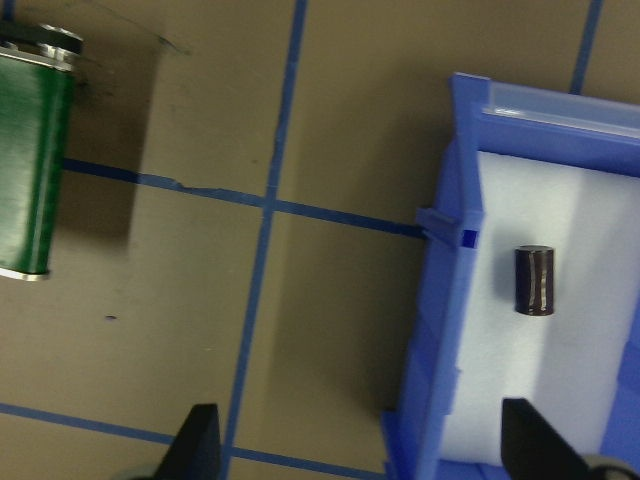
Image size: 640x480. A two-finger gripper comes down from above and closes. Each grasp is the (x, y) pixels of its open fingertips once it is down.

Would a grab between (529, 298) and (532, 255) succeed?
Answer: No

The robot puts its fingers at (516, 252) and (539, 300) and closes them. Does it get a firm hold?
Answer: No

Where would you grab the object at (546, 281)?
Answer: [[500, 278], [556, 275]]

